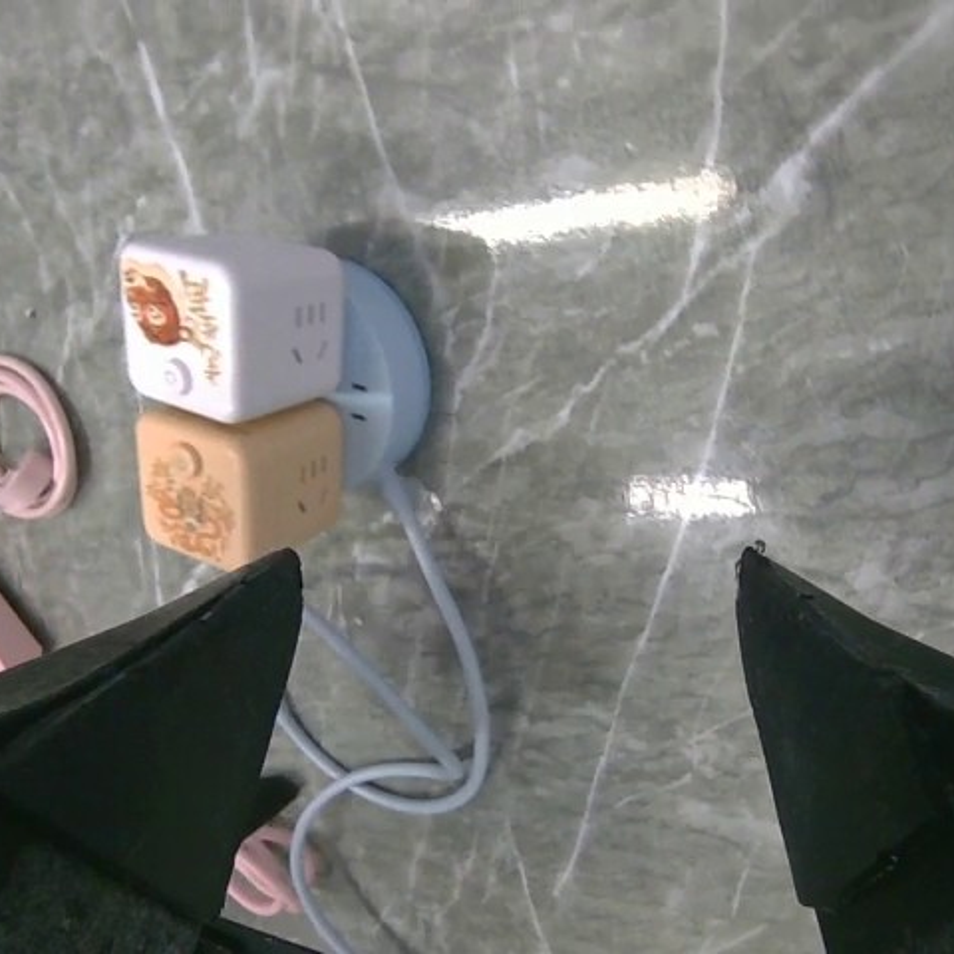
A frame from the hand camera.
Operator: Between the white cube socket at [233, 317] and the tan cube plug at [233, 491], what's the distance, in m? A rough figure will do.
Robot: 0.06
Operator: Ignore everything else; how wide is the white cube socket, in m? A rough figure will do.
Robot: 0.08
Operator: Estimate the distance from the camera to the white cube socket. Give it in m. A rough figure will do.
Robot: 0.25
